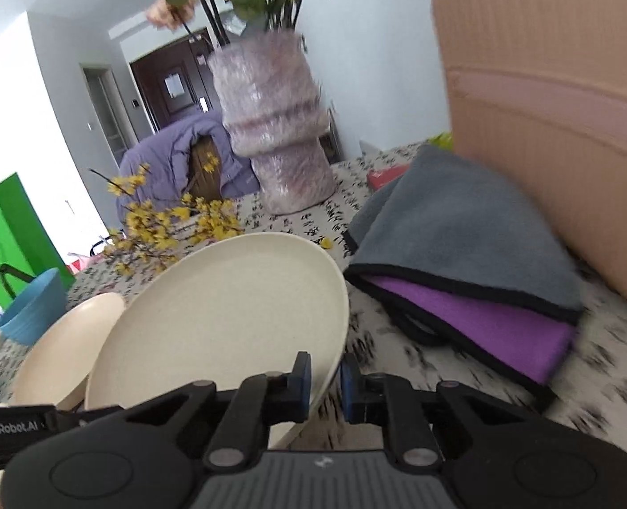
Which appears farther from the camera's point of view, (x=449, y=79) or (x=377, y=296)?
(x=449, y=79)

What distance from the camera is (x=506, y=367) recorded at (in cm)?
15.1

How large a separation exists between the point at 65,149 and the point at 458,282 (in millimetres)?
3091

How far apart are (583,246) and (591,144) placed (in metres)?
0.078

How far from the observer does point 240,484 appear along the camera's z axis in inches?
1.78

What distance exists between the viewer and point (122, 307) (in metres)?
0.322

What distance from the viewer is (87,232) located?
98.45 inches

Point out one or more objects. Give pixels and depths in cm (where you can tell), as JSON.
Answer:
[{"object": "green bag", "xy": [0, 237]}, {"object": "plate", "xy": [226, 317], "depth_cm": 21.0}]

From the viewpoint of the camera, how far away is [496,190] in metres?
0.209

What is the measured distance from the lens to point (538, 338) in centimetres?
14.1

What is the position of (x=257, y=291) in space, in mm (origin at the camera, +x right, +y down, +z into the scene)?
(-37, 24, 213)

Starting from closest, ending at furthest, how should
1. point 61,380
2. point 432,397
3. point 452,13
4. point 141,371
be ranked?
point 432,397, point 141,371, point 452,13, point 61,380

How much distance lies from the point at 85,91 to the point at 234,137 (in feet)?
11.441

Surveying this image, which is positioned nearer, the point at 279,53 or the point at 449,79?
the point at 449,79

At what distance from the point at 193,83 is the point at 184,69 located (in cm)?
28.3

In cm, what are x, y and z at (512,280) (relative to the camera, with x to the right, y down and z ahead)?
(10.5, 1.2, 15.2)

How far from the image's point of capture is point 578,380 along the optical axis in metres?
0.136

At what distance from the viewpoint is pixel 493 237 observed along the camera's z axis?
0.589 feet
